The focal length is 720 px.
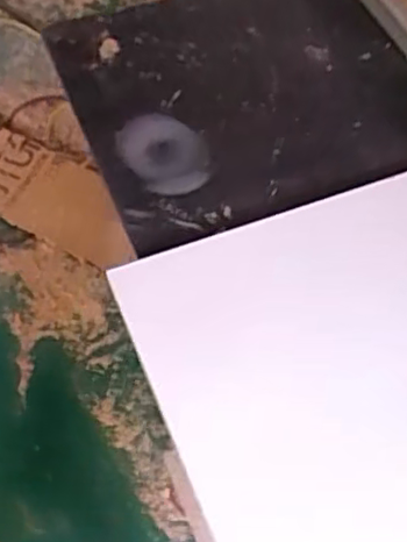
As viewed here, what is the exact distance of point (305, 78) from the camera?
2.848 ft

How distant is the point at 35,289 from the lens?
68.09 inches

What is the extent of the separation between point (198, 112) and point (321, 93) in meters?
0.143

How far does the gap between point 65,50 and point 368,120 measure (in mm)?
358

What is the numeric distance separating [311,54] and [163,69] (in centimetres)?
17.2

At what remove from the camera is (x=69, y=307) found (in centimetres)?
167.0

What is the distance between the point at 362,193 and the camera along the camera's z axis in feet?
2.386

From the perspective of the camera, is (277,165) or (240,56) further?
(240,56)

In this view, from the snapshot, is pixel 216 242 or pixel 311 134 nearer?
pixel 216 242

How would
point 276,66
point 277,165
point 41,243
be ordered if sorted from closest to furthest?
point 277,165, point 276,66, point 41,243

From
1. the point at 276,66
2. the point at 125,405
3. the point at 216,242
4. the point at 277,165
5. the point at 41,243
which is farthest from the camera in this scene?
the point at 41,243

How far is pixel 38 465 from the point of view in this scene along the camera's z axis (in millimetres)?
1471

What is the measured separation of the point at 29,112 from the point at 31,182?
28.3 cm

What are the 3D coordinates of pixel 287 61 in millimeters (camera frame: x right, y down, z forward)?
(97, -238, 870)

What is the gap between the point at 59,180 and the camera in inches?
74.09

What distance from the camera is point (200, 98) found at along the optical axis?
856 millimetres

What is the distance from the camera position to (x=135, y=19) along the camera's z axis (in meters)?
0.923

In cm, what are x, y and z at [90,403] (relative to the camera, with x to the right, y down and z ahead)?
(-24.2, 28.2, 152.1)

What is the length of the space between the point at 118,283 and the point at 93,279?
108.1 cm

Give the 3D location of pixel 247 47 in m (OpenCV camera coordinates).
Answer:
(0.052, -0.259, 0.894)

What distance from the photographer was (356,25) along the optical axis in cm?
89.3

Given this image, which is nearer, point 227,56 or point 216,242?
point 216,242

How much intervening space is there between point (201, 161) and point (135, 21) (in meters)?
0.241
